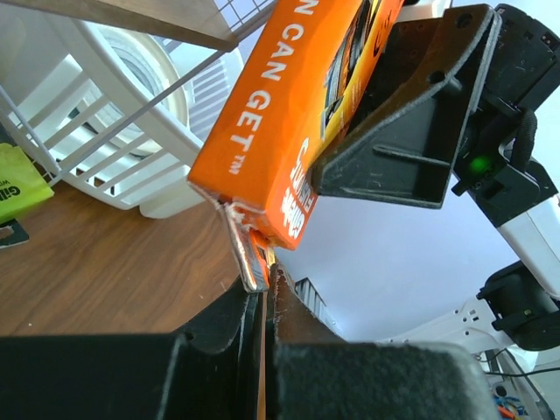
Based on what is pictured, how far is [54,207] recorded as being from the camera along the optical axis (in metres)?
0.339

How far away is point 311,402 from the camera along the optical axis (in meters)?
0.029

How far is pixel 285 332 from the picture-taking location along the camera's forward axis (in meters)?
0.075

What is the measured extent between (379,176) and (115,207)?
35.2 centimetres

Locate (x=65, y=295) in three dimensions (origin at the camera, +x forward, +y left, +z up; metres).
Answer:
(0.310, 0.202, -0.076)

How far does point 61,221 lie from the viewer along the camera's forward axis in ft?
1.113

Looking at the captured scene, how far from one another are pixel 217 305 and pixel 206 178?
3.5cm

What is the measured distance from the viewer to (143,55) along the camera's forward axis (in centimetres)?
46.6

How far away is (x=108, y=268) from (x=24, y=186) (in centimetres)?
13.9

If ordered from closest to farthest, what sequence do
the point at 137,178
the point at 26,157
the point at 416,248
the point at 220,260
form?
the point at 26,157, the point at 137,178, the point at 220,260, the point at 416,248

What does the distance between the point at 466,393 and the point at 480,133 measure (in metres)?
0.286

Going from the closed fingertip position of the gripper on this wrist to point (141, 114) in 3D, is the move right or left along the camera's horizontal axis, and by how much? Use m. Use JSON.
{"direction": "left", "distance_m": 0.110}

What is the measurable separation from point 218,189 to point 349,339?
36.44 inches

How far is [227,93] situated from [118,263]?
1.061 feet

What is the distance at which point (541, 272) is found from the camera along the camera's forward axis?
37.0 cm

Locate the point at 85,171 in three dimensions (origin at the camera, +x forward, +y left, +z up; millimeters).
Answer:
(357, 212, 43)

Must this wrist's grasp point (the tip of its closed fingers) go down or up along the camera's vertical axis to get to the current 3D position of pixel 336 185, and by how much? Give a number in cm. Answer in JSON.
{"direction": "up", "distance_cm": 3.6}

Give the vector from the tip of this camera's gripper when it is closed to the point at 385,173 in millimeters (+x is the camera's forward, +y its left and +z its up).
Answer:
(16, -56, 43)

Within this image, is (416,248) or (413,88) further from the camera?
(416,248)

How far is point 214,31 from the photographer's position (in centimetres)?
18.9

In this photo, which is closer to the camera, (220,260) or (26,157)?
(26,157)

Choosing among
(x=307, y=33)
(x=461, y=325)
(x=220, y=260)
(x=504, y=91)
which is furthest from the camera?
(x=220, y=260)

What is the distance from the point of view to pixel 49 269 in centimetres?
30.8

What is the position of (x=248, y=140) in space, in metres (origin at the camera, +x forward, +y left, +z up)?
(0.094, 0.010, 0.020)

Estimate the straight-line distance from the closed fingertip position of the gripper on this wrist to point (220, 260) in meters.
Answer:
0.433

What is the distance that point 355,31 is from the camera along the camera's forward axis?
0.405 feet

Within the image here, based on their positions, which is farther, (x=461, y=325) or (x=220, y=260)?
(x=220, y=260)
